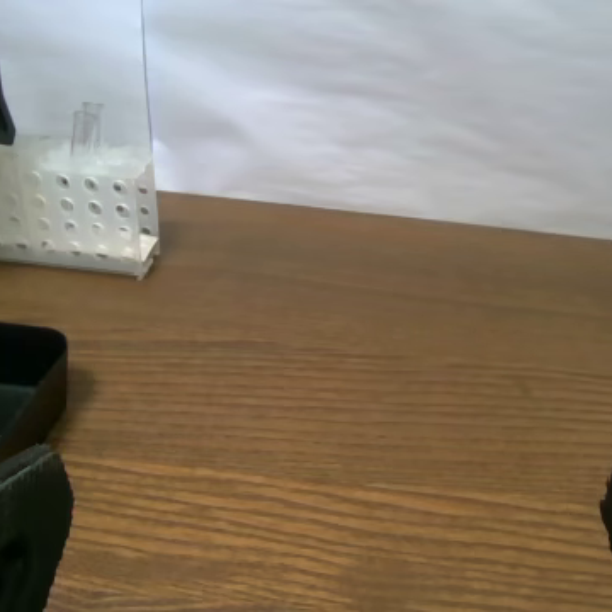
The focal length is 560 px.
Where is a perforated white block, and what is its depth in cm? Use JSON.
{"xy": [22, 204], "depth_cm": 44.7}
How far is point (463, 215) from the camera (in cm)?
64.4
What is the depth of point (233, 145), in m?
0.601
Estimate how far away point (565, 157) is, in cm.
60.4
